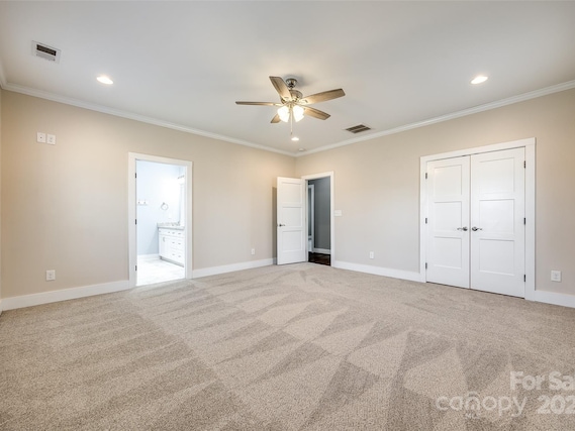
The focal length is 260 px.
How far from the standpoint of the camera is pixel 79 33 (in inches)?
90.9

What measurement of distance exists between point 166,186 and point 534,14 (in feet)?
25.6

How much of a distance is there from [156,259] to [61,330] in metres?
4.67

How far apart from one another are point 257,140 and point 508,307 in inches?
189

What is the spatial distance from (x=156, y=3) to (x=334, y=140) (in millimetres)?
3978

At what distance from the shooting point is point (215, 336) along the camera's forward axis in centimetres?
245

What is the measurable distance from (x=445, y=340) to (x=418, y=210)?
2.56m

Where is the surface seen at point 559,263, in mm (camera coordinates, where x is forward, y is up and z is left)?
(3178, -594, -3330)

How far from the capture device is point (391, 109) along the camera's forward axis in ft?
12.7

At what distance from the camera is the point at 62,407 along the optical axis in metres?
1.56

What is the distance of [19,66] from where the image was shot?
2803 millimetres

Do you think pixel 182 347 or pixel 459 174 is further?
pixel 459 174

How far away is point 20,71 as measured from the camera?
2900mm

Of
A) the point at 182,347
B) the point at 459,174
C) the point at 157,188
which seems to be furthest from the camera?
the point at 157,188

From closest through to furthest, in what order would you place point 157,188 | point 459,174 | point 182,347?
point 182,347
point 459,174
point 157,188

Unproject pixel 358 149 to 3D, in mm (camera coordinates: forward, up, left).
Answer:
(5296, 1325, -1433)

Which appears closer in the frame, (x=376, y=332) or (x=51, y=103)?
(x=376, y=332)

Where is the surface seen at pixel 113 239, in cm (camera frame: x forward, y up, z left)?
(393, -36, 256)

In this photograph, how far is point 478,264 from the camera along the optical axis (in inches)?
150

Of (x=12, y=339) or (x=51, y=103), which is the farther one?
(x=51, y=103)

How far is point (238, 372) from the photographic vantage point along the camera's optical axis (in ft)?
6.16

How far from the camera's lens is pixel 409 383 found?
1737mm

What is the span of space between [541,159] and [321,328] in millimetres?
3482
